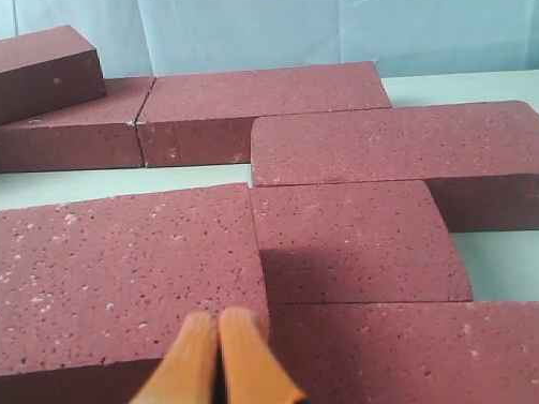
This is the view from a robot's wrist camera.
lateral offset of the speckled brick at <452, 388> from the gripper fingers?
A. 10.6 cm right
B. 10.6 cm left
A. 10.6 cm right
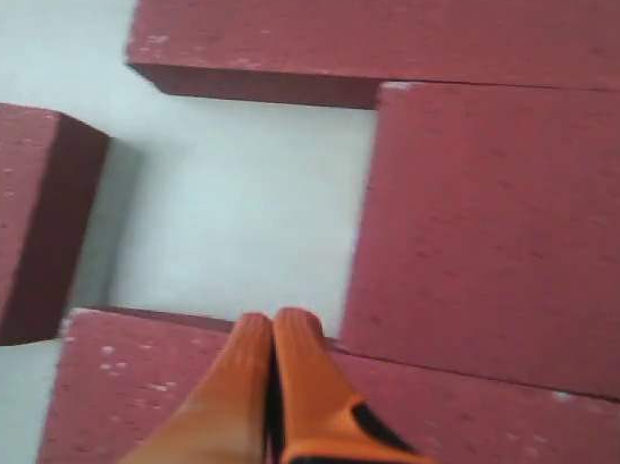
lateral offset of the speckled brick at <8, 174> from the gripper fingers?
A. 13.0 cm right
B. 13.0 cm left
B. 13.0 cm left
